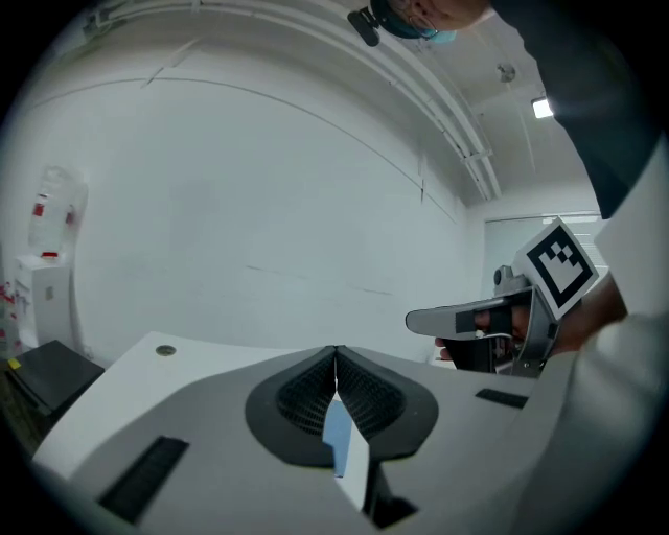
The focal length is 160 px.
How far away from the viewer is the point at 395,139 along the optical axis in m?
1.226

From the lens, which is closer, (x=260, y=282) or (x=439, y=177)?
(x=260, y=282)

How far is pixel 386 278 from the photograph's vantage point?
1156 millimetres

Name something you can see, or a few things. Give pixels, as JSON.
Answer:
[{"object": "notebook", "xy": [337, 426]}]

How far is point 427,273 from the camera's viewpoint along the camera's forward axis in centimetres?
143.0

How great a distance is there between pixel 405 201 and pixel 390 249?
491 mm

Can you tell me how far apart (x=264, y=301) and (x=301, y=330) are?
0.876 ft

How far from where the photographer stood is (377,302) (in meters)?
1.123

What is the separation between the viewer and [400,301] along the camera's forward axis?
48.99 inches

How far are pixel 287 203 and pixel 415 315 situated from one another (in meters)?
0.829

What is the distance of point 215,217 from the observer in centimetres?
63.6

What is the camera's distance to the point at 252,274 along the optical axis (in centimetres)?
73.3

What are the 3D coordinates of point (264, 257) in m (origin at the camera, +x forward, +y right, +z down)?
(0.760, -0.349, -0.054)

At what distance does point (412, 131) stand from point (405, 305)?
1.953m

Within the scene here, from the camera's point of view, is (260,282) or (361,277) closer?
(260,282)

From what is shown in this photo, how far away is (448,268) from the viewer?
66.43 inches

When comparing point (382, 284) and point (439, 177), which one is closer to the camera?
point (382, 284)

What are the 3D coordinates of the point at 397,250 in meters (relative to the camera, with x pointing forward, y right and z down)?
(1.211, 0.510, -0.144)
